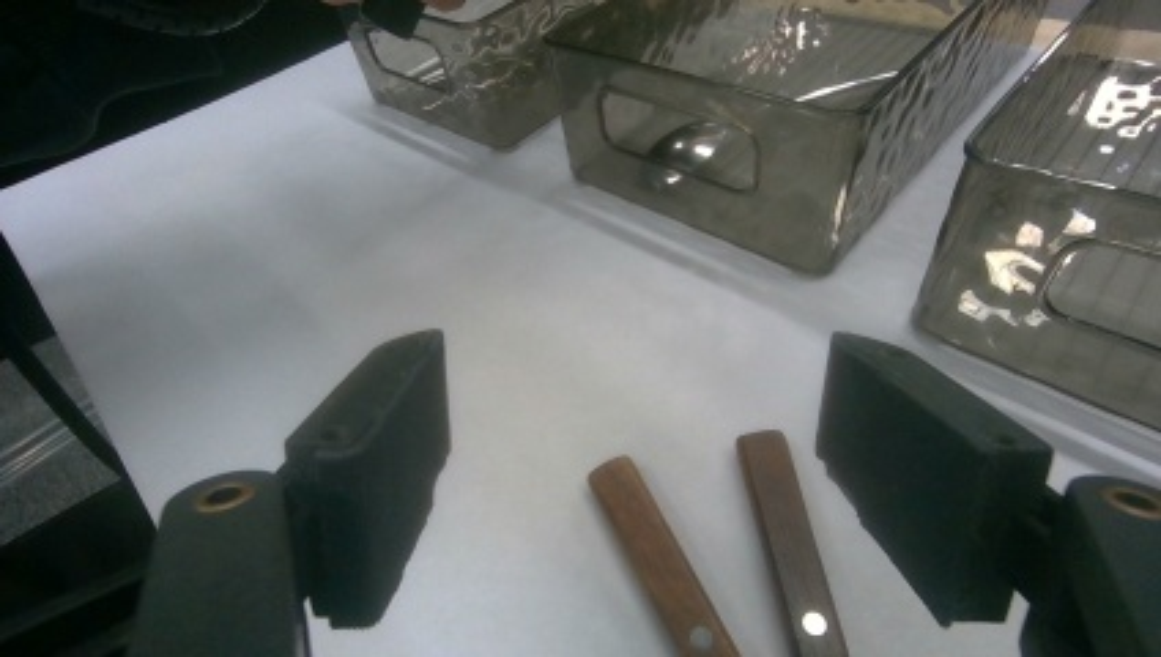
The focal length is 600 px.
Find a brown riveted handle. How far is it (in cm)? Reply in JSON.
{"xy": [762, 450], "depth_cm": 19.2}
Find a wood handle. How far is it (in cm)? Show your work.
Position in the image: (666, 576)
Opposite edges: (638, 577), (681, 553)
Apparent size = √((681 - 638)² + (577 - 553)²) = 49 px
Physical size ≈ 1.4 cm
Distance from the camera = focal length × physical size / apparent size = 600 × 1.4 / 49 = 17.1 cm
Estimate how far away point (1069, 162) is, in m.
0.28
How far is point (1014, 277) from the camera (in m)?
0.19
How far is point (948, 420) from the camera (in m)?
0.07
